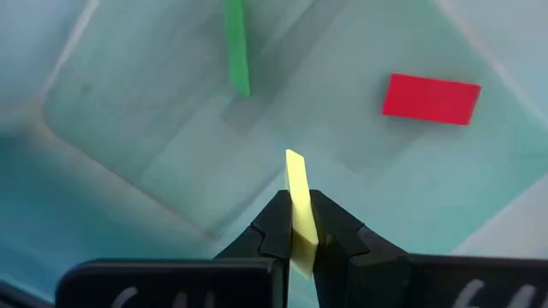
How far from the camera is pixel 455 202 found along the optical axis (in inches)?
6.41

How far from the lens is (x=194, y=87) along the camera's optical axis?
13.6cm

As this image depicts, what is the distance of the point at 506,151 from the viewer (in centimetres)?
15.4

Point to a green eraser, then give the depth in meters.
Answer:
(237, 47), 0.129 meters

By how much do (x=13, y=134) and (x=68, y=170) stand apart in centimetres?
3.0

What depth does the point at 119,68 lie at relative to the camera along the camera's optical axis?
0.132m

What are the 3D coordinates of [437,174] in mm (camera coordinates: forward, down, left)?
(157, 11, -92)

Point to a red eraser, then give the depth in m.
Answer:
[430, 97], 0.136 m

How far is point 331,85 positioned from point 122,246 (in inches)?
5.82

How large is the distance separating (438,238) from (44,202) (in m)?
0.231

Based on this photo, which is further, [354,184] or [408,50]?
[354,184]

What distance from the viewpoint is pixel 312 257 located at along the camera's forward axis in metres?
0.085

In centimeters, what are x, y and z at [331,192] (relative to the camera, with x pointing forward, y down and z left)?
(15.7, 2.0, -3.2)

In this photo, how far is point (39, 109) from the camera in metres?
0.137

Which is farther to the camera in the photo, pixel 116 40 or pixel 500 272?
pixel 116 40

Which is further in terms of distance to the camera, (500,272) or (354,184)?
(354,184)

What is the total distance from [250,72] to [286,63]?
0.059 feet

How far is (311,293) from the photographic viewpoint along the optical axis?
18.0 centimetres

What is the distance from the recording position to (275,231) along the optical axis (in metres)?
0.071

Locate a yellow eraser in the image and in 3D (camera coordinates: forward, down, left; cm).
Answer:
[298, 192], at (10.1, 1.3, -0.8)
